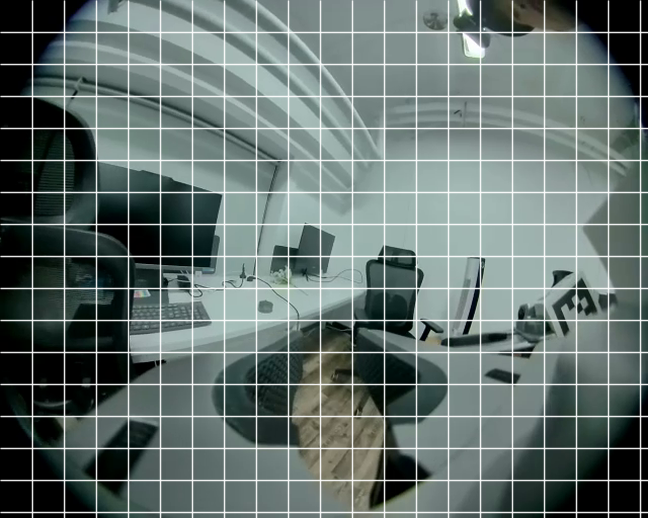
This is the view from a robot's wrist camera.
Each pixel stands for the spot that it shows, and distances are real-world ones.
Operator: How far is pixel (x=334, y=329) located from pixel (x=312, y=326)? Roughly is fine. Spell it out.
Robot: Thirty-two centimetres.
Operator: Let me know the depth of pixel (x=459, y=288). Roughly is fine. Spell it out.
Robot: One hundred thirty centimetres.
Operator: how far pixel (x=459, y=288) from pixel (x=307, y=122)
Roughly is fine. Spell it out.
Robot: Two hundred eighteen centimetres.
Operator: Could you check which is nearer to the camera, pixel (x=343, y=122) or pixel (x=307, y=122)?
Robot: Pixel (x=307, y=122).
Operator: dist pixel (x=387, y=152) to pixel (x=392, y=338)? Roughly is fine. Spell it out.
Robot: Two hundred thirty-nine centimetres.
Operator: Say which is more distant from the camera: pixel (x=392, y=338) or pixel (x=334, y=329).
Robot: Pixel (x=334, y=329).
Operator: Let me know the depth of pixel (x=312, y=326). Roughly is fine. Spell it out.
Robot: One hundred eighty-three centimetres.
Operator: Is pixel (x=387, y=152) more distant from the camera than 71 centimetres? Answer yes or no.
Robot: Yes.
